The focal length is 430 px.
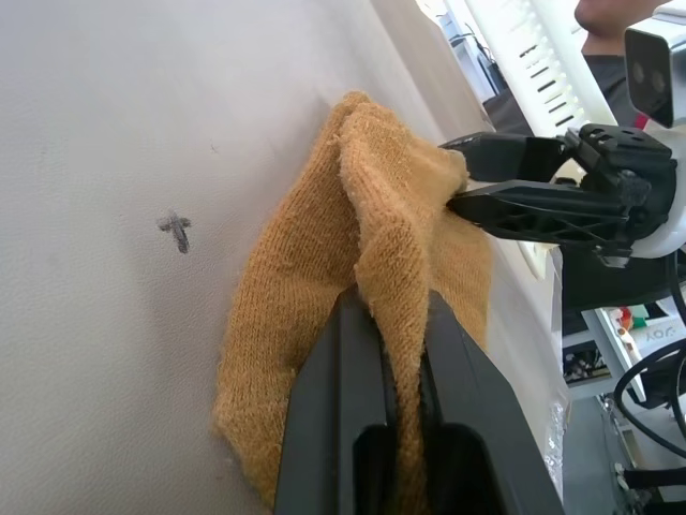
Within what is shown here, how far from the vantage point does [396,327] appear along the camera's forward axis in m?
0.068

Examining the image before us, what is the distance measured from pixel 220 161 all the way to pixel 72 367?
6.0 cm

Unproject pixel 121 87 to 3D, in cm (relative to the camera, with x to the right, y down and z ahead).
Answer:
(-4.9, -3.9, 9.4)

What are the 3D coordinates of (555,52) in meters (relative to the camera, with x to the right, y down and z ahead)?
(0.148, -0.143, 0.287)

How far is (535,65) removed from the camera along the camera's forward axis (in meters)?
0.298

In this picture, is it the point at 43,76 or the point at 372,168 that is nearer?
the point at 43,76

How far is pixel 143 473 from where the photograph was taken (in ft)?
0.214

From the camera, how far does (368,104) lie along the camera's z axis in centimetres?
14.5

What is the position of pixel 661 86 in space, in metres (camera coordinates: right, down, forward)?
(0.135, -0.073, 0.175)

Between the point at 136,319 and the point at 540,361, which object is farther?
the point at 540,361

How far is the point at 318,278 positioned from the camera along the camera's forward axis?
0.101 metres

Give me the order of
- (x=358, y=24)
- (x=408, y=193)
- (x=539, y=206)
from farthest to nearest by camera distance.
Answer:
(x=358, y=24) > (x=539, y=206) > (x=408, y=193)

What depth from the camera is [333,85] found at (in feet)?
0.606

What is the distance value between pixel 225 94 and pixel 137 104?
0.031 m

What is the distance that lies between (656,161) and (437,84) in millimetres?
216

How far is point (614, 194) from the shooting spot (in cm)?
18.7

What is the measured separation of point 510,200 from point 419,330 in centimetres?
12.7

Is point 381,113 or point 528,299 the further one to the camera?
point 528,299

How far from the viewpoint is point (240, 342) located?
81mm

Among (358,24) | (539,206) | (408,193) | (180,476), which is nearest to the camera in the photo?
(180,476)

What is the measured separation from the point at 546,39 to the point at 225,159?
0.914 ft

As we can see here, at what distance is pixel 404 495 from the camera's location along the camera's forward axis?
0.062 m

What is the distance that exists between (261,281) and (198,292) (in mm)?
13
